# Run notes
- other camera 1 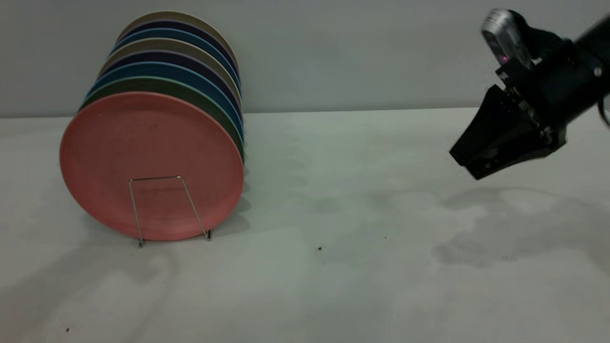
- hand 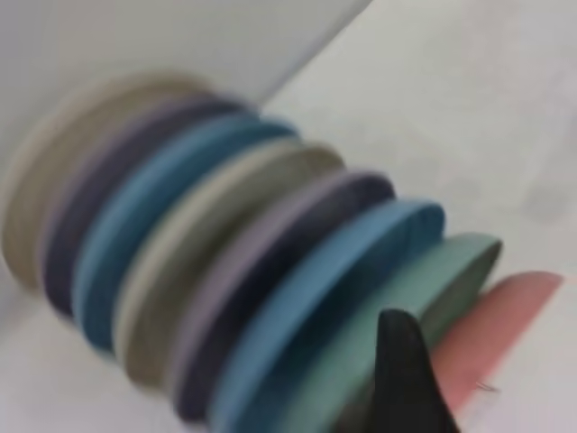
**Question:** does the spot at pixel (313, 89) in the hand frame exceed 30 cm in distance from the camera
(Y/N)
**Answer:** Y

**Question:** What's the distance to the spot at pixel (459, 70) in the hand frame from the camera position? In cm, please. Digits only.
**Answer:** 52.0

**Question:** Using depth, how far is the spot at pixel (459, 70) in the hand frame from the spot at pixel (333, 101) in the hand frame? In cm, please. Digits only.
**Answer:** 12.0

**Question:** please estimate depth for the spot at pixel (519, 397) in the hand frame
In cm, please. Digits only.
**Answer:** 39.7

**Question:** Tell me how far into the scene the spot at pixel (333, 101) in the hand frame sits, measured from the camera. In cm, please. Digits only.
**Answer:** 53.3

